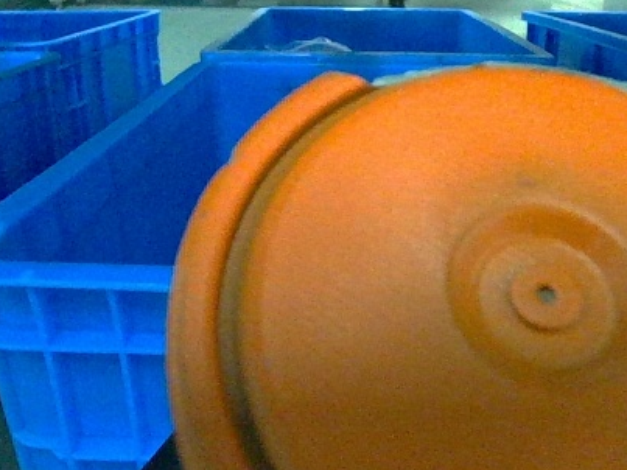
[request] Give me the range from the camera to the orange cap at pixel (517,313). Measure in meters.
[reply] 0.070 m
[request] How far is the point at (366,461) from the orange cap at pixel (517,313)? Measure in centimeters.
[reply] 2.3 cm
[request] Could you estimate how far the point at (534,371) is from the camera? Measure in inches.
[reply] 2.7 in
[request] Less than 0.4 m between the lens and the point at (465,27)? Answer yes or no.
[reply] No
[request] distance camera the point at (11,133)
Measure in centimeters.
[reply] 54.9 cm
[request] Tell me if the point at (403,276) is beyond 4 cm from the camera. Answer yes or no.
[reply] Yes
